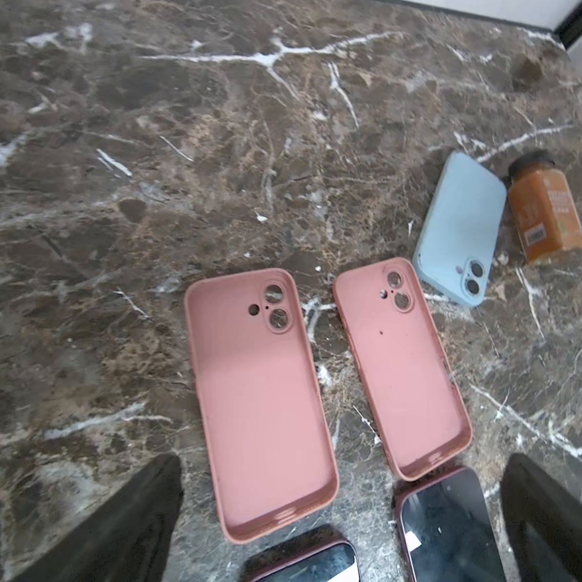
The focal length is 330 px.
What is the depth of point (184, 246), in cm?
22.9
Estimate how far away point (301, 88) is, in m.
0.306
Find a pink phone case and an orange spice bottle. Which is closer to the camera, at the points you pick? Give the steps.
Pink phone case: at (273, 466), depth: about 20.8 cm
Orange spice bottle: at (540, 200), depth: about 32.8 cm
Comparison: 20.8 < 32.8
Closer to the camera: pink phone case
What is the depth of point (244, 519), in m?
0.196
